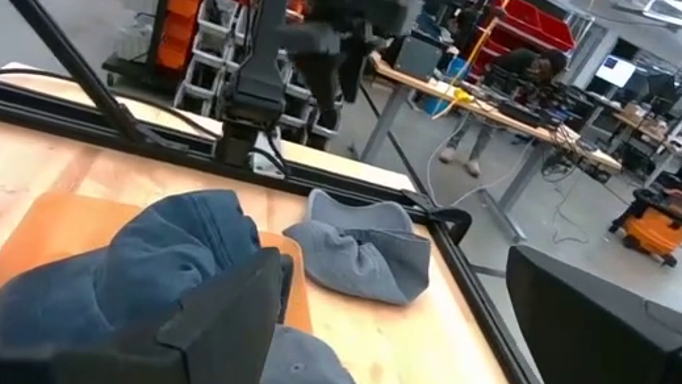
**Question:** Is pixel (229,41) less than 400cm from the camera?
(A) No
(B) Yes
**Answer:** B

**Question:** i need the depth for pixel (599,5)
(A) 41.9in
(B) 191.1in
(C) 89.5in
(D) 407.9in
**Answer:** B

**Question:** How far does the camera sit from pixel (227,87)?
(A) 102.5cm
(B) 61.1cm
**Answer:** B

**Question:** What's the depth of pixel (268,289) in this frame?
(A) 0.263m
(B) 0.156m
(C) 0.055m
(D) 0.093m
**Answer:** D

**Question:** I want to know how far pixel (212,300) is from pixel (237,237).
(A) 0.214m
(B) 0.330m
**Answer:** B

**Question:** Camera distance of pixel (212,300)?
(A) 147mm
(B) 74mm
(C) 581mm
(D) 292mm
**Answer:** B

